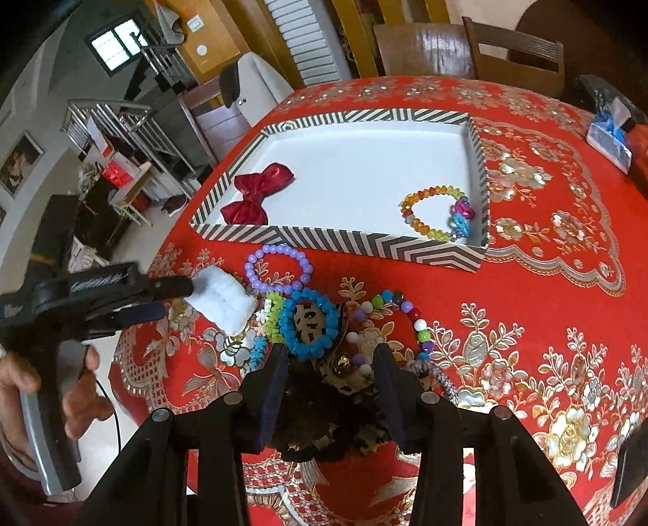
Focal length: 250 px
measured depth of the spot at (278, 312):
21.5 centimetres
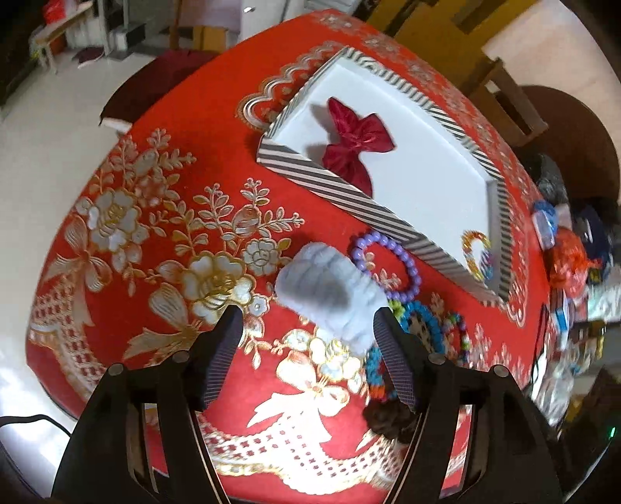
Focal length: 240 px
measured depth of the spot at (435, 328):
20.0 centimetres
